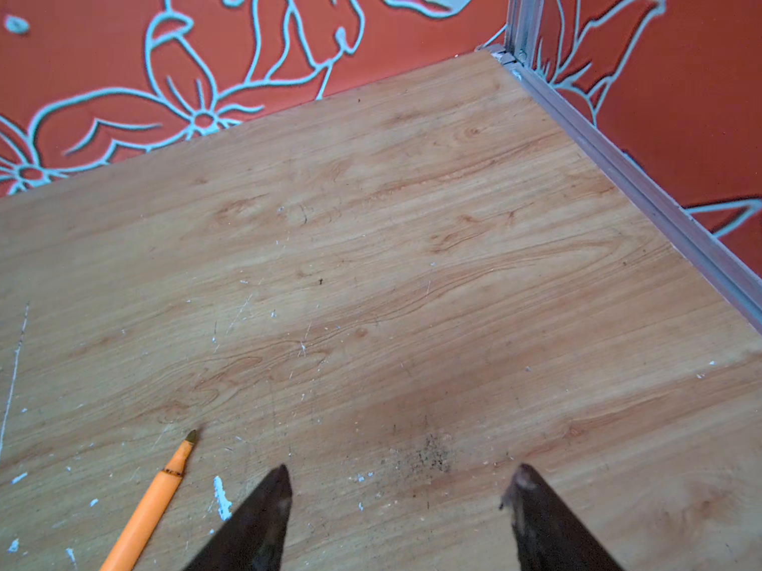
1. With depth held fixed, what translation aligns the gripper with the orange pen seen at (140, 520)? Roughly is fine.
Getting the TCP in line with the orange pen seen at (140, 520) takes 16 cm to the left and 12 cm down.
